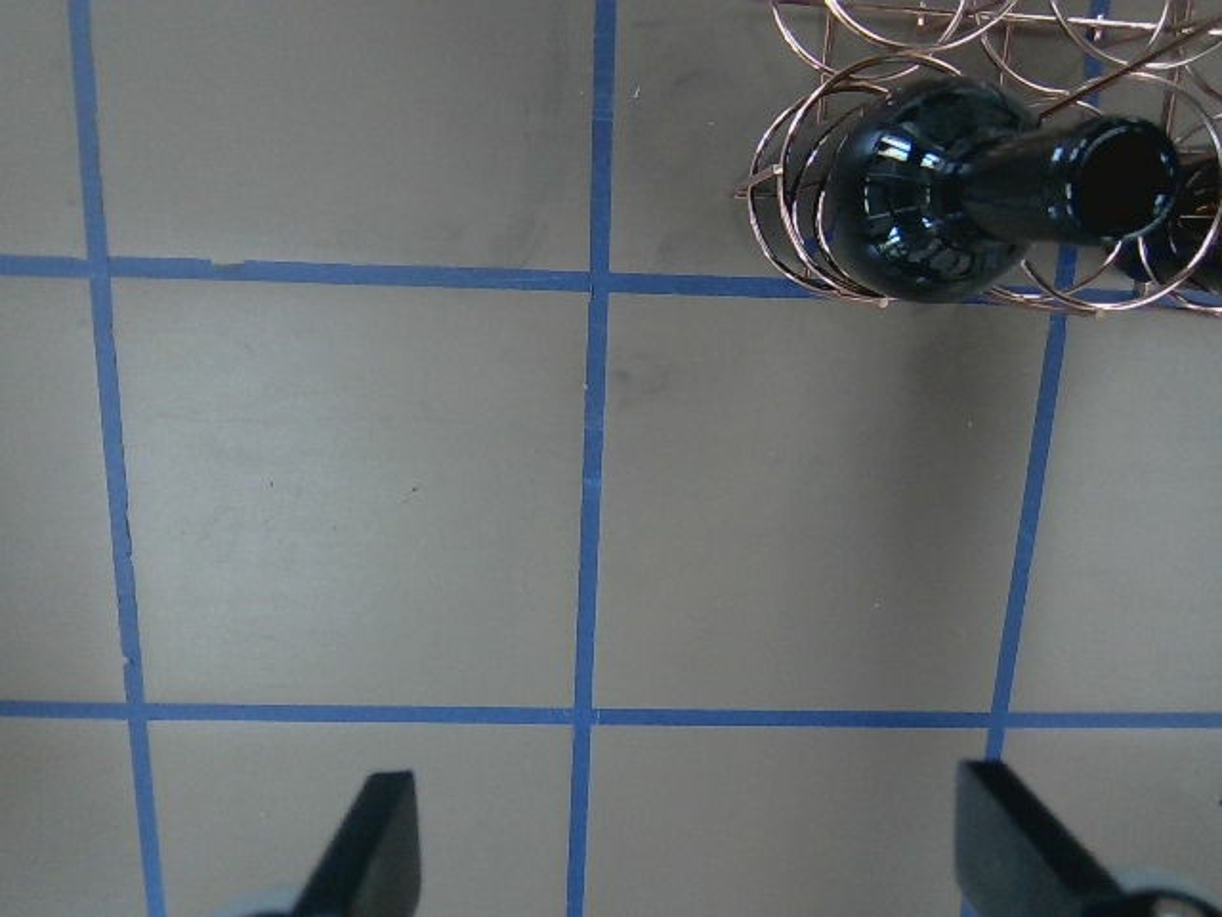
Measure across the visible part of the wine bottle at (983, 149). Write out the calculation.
Real size ≈ 5.9 cm
Edge pixels: (957, 76), (1021, 254)
Size in the image = √((1021 − 957)² + (254 − 76)²) = 189 px
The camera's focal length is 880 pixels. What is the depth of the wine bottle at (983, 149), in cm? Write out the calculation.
Distance = focal length × real size ÷ size in the image = 880 × 5.9 ÷ 189 = 27.5 cm
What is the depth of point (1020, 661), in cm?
49.7
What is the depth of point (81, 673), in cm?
47.6
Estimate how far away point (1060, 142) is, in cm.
20.0
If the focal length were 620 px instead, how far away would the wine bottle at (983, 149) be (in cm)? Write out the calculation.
Distance = focal length × real size ÷ size in the image = 620 × 5.9 ÷ 189 = 19.4 cm
